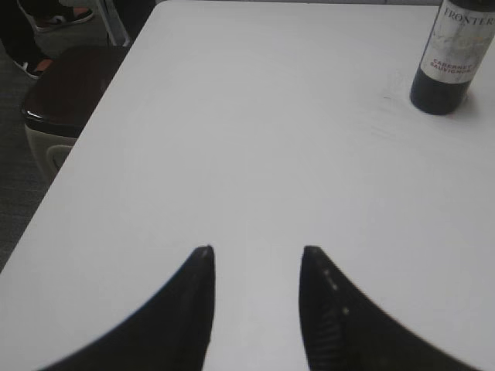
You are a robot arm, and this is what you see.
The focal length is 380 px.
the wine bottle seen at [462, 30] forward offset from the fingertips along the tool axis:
0.30 m
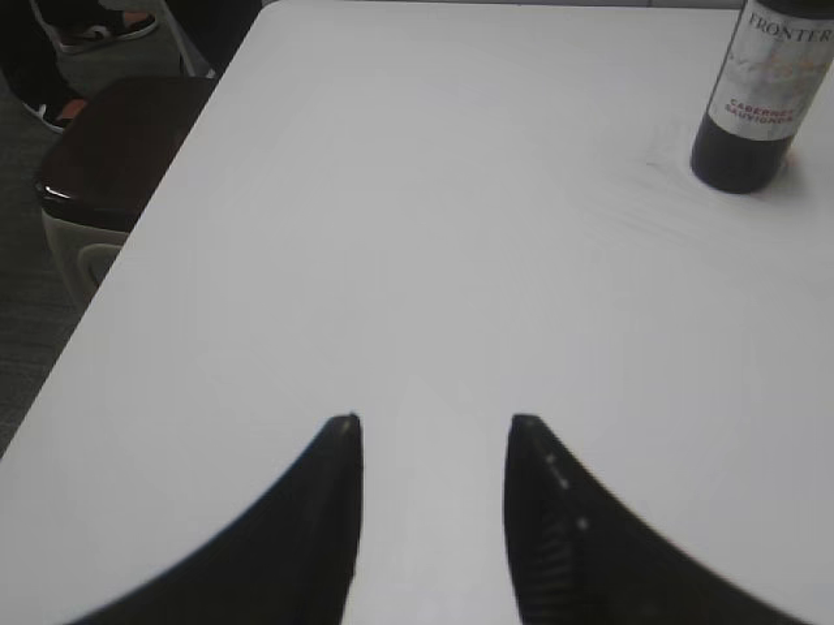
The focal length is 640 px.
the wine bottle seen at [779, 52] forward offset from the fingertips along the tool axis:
0.30 m
